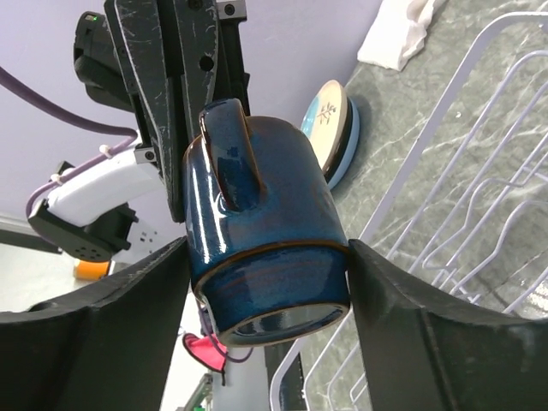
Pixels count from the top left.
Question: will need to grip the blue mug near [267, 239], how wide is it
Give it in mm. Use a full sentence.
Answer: The width of the blue mug near [267, 239] is 57 mm.

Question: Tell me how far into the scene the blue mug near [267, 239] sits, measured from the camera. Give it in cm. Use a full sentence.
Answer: The range from the camera to the blue mug near [267, 239] is 10.9 cm.

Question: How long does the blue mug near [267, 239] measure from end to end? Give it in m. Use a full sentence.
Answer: The estimated length of the blue mug near [267, 239] is 0.091 m.

